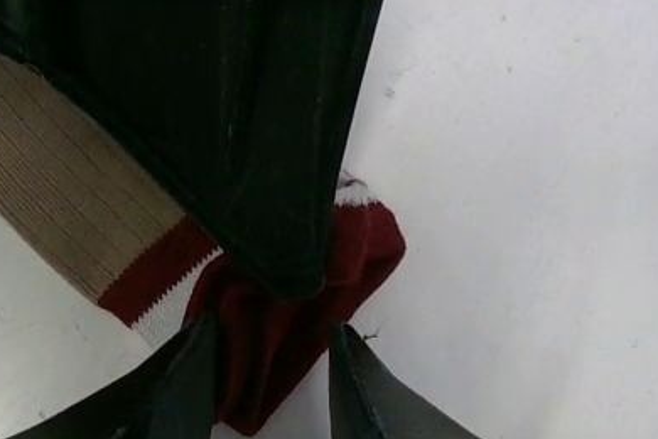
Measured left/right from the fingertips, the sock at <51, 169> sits 5.8 centimeters left.
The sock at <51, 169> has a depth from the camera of 17.0 centimeters.
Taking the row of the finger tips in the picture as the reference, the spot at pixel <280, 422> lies below it.
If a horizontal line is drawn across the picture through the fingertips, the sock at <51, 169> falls above it.
